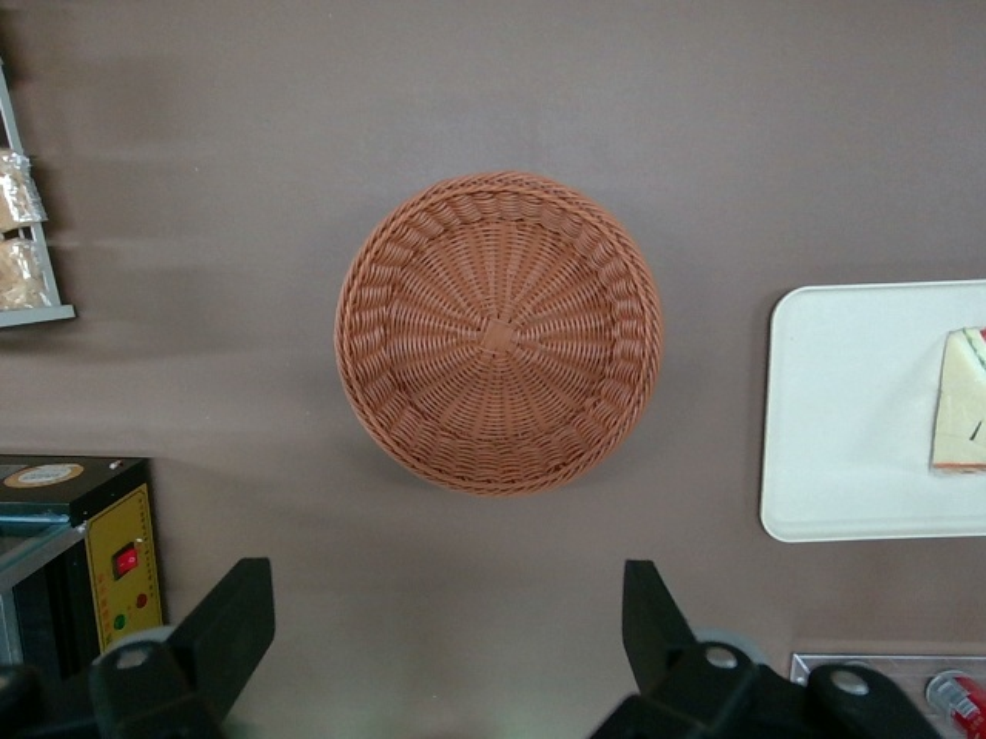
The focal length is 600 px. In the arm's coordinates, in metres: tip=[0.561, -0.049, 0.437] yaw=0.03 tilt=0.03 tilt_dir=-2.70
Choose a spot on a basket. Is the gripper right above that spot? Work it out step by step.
Basket: at (498, 333)
Spot straight below the gripper: (493, 353)
Error right in the image ≈ 0.005 m
Error up in the image ≈ 0.021 m
Image right, in the arm's axes = (cos(yaw), sin(yaw)) = (cos(0.03), sin(0.03)) = (1.000, 0.030)
Image up, in the arm's axes = (-sin(yaw), cos(yaw)) = (-0.030, 1.000)
Move = error right × image right + error up × image up = 0.005 × (1.000, 0.030) + 0.021 × (-0.030, 1.000) = (0.004, 0.021) m
New position = tip + move = (0.561, -0.049) + (0.004, 0.021) = (0.565, -0.028) m
Length of the move = √(0.004² + 0.021²) = 0.021 m
Lined up (within 0.02 m)? 0.021 ≥ 0.02, so no
